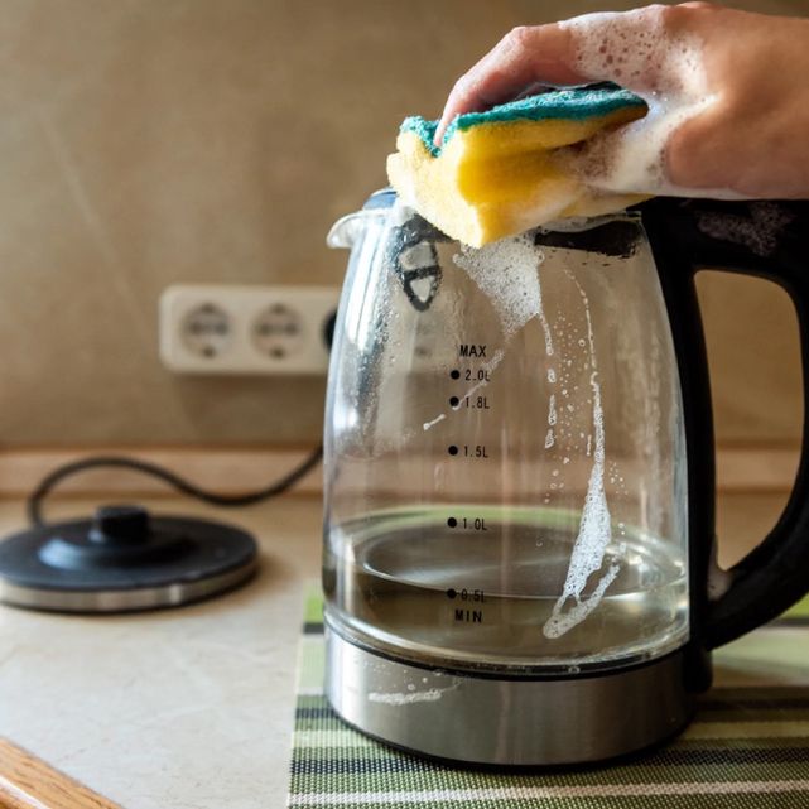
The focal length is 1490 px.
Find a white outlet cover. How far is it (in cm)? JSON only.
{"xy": [245, 328], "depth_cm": 119.4}
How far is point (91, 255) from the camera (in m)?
1.200
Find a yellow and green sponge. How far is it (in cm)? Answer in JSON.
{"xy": [509, 163], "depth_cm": 59.3}
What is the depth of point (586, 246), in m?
0.665
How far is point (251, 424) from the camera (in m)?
1.230
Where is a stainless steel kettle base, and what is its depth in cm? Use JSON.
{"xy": [505, 709], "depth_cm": 63.9}
